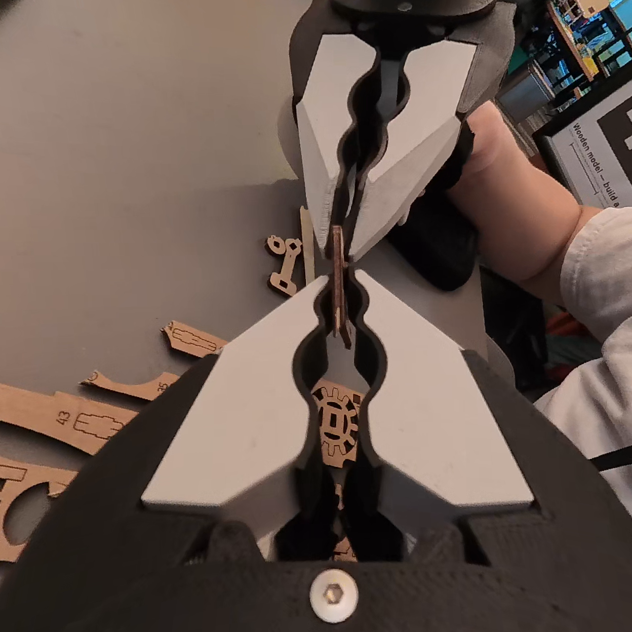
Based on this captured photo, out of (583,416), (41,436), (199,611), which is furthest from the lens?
(583,416)

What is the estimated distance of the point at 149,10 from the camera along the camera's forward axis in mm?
212

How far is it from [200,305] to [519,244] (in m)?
0.30

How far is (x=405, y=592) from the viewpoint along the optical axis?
0.05 m

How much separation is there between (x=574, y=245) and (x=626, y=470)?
193 millimetres

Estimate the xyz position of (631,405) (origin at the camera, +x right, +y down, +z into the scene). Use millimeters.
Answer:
(211, 60, 257)

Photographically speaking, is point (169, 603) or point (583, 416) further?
point (583, 416)

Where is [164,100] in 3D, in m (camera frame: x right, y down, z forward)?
(-0.070, -0.102, 0.197)

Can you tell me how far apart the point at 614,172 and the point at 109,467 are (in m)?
0.77

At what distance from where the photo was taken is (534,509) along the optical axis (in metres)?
0.06

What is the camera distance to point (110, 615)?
0.05 metres

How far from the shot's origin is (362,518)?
170 millimetres

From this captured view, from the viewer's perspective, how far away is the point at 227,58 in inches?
9.39

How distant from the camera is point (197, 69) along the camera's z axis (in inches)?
8.63

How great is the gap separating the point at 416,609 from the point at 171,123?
207 millimetres

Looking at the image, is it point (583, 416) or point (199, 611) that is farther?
point (583, 416)

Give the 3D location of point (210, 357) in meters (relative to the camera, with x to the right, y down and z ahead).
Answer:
(-0.024, 0.010, 0.097)

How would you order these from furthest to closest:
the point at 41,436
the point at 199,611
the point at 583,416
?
the point at 583,416 → the point at 41,436 → the point at 199,611

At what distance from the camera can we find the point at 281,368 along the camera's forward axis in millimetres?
92

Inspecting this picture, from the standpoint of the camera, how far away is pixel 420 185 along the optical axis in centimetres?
14.0

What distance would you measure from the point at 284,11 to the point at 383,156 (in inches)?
9.67

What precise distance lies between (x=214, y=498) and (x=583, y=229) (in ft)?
1.28
